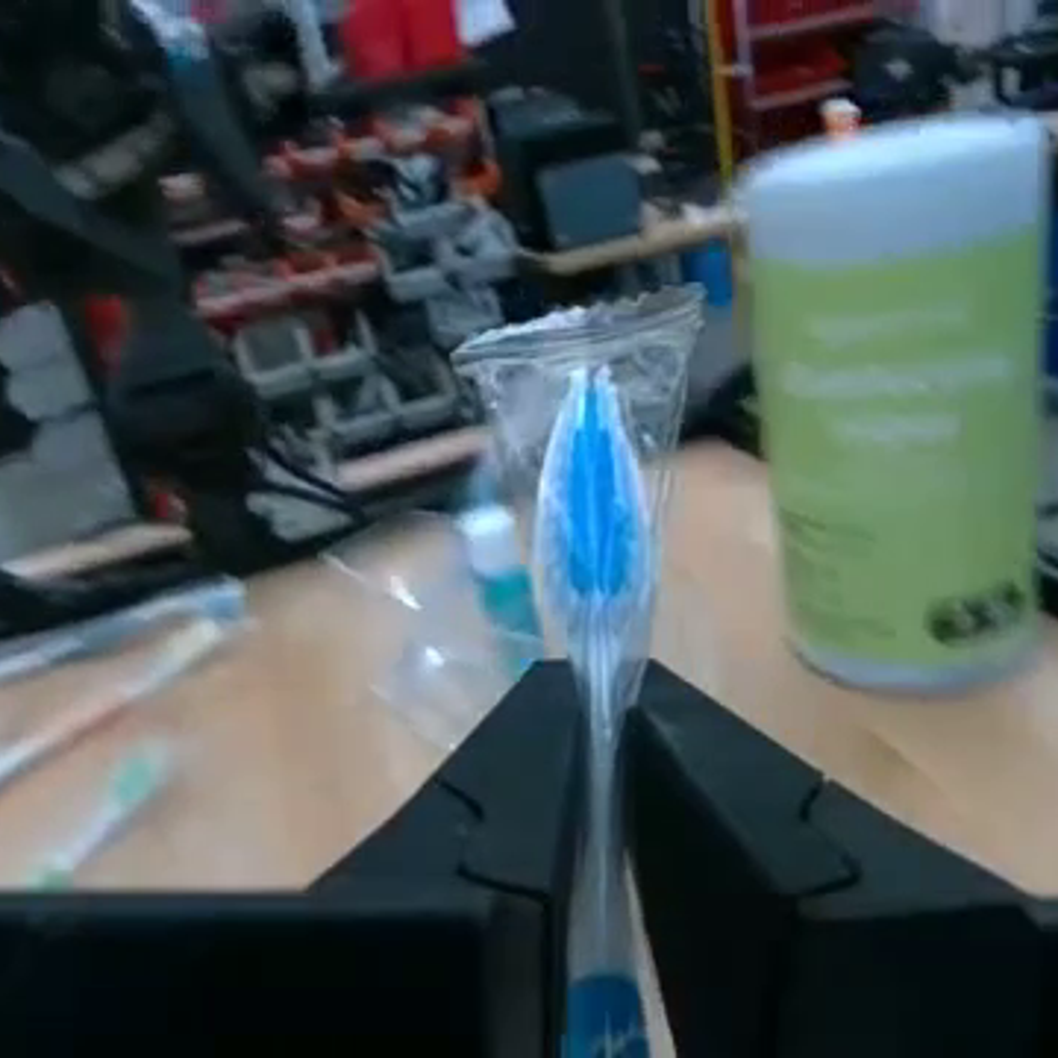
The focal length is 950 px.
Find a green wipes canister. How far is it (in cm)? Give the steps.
Location: (891, 216)
Endpoints: (759, 404), (1038, 404)
Size in pixels = 1038 - 759 = 279 px
Real size ≈ 10.1 cm
Depth = focal length · real size / size in pixels = 950 · 10.1 / 279 = 34.4 cm
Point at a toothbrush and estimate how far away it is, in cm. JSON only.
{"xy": [592, 498], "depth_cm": 10.3}
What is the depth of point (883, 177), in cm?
31.4
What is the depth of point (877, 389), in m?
0.341
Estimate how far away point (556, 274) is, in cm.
219.1
